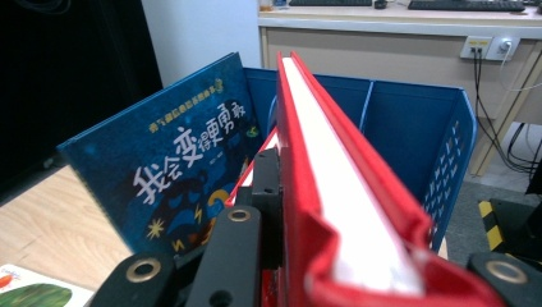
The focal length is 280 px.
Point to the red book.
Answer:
(320,159)

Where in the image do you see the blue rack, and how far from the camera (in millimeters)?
[410, 122], 297 millimeters

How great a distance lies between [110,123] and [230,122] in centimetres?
14.3

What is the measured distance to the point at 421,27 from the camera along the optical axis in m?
1.154

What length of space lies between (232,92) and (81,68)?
5.290 ft

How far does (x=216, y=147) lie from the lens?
306 millimetres

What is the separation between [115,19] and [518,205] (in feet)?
6.838

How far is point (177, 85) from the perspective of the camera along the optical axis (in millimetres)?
251

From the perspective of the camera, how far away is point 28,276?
413mm

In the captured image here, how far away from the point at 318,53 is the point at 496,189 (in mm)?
1109

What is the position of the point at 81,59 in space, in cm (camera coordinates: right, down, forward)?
(-102.9, -51.2, 150.0)

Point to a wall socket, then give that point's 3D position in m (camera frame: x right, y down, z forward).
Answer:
[486,47], at (0.864, -0.421, 1.099)

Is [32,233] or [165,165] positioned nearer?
[165,165]

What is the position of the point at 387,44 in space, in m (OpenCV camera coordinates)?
(0.532, -0.494, 1.247)

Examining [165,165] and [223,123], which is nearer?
[165,165]

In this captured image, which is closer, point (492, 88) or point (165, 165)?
point (165, 165)

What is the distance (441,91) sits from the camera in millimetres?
271

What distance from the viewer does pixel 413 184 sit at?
1.109 feet

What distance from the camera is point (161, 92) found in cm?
23.8

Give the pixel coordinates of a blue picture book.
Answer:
[173,159]

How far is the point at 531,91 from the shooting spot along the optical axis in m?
1.155
